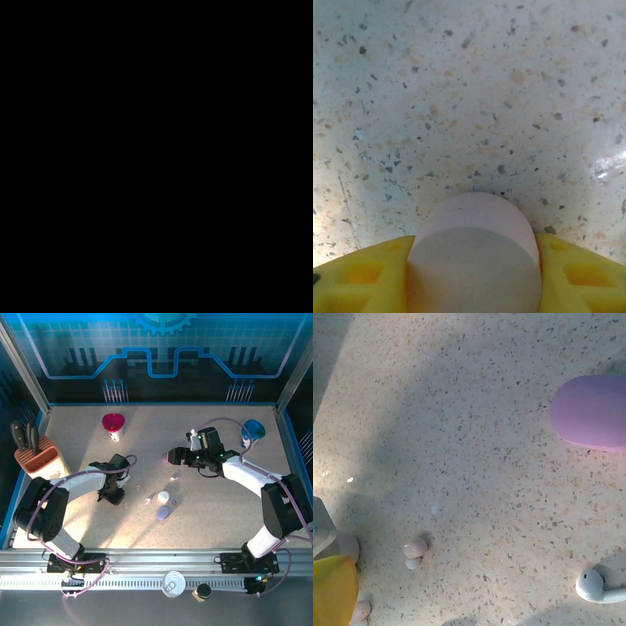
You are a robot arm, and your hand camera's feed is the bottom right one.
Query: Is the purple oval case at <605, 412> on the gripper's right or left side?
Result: right
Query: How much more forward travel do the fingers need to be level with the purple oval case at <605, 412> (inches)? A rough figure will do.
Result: around 4 in
